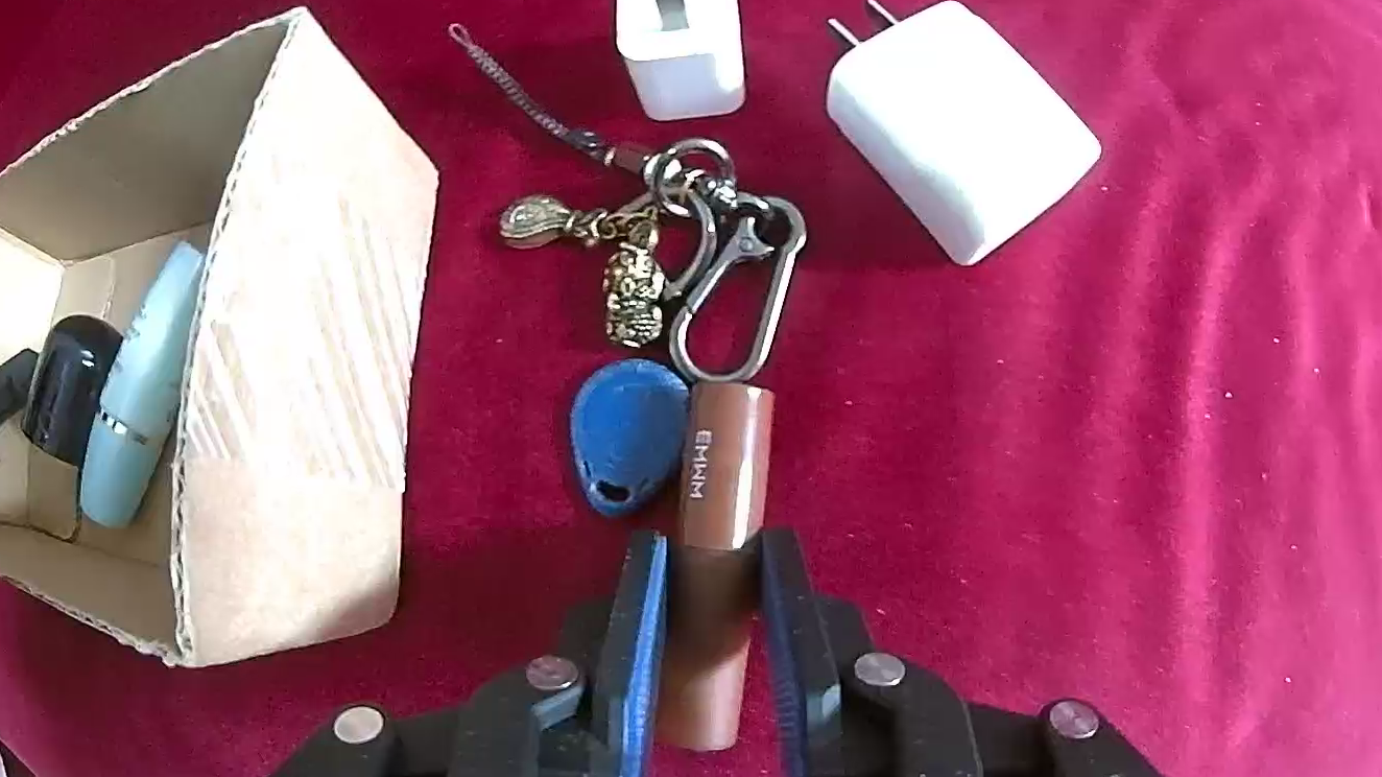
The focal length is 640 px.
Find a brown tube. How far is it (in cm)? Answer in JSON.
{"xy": [711, 580], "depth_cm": 11.3}
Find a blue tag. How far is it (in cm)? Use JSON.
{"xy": [629, 409], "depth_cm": 13.4}
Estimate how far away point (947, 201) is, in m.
0.12
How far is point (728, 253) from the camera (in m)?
0.14
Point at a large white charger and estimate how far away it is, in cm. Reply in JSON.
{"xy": [936, 99], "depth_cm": 11.9}
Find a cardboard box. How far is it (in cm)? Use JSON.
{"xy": [258, 150], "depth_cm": 8.0}
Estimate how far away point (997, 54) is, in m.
0.12
